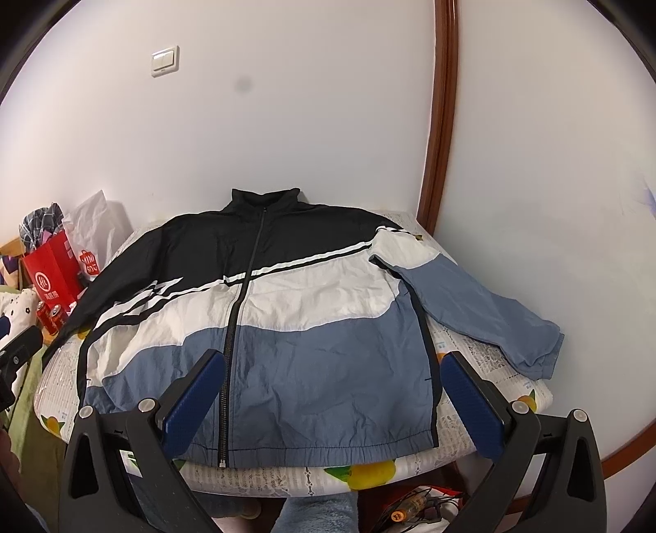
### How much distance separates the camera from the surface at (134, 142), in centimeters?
52.6 cm

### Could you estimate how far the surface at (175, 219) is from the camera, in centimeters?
61.0 cm

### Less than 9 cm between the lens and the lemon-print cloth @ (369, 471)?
Nope

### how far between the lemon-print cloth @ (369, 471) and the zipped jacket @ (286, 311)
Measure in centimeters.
24.7 cm

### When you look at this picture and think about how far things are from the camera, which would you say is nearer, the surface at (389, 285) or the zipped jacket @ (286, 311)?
The zipped jacket @ (286, 311)

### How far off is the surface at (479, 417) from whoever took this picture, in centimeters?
6.9 cm

